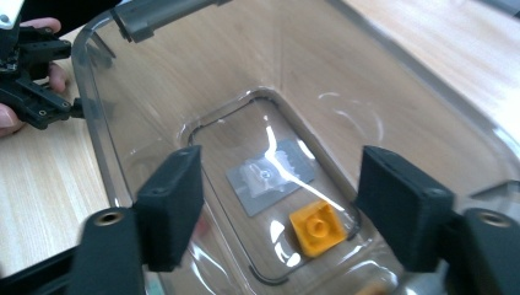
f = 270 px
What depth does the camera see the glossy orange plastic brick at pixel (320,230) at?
22 centimeters

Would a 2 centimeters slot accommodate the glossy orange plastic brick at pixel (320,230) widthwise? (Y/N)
N

